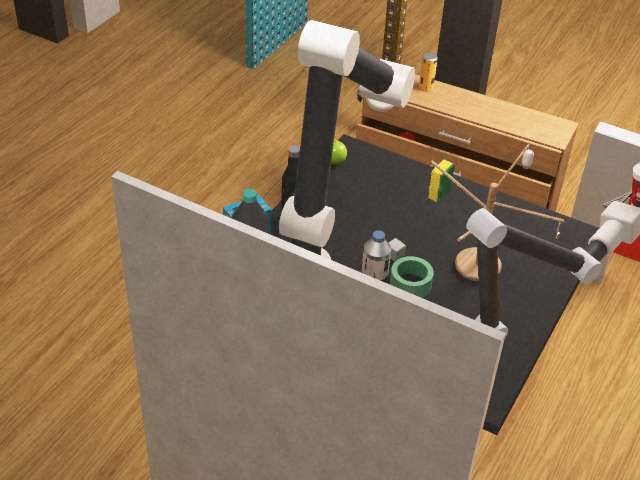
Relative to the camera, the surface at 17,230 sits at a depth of 3.85 meters.
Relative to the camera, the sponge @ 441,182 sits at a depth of 2.46 meters.
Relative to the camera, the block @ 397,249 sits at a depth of 2.52 meters.
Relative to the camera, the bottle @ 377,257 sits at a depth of 2.41 meters.
